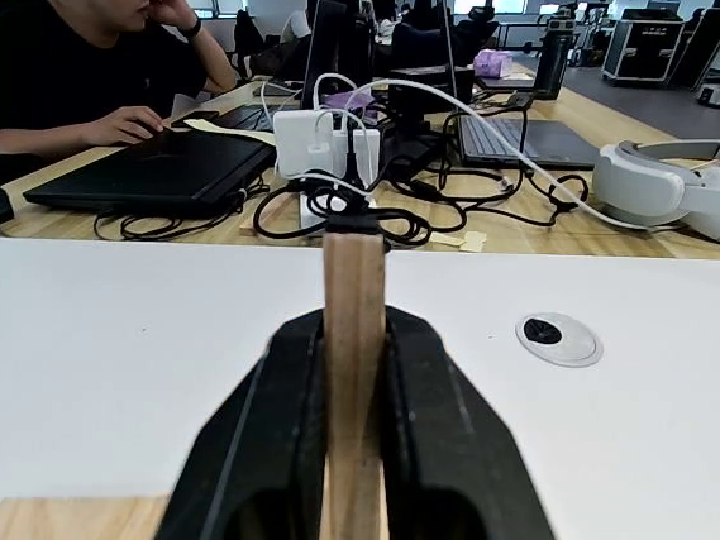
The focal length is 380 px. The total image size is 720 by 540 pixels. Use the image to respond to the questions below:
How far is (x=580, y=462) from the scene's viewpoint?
0.20 metres

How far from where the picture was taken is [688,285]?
0.34 metres

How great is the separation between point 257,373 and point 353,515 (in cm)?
4.2

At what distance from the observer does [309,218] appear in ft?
1.41

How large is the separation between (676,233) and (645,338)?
0.24 meters

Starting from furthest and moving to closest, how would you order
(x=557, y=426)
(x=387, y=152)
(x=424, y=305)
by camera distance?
1. (x=387, y=152)
2. (x=424, y=305)
3. (x=557, y=426)

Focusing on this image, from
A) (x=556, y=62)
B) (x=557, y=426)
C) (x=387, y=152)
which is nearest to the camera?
(x=557, y=426)

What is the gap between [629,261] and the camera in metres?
0.38

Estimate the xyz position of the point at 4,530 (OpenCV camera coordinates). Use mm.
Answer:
(-146, 107, 147)

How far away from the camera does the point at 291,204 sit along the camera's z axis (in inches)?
20.49

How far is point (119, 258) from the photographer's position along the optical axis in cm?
38.6

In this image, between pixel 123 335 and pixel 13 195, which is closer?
pixel 123 335

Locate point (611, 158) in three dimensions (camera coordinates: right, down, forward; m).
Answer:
(0.293, -0.129, 0.461)

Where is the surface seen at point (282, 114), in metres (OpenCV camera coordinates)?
(-0.101, -0.202, 0.512)

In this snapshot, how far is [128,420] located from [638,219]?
1.693ft

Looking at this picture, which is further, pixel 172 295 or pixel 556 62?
pixel 556 62

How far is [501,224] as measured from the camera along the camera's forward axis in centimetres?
47.0

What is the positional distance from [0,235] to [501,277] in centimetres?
56.3

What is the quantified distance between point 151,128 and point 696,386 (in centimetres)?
93.6

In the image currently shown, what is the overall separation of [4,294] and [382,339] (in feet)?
1.34

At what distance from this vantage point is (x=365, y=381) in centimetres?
7.8

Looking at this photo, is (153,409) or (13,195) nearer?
(153,409)

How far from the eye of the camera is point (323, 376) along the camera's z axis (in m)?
0.08
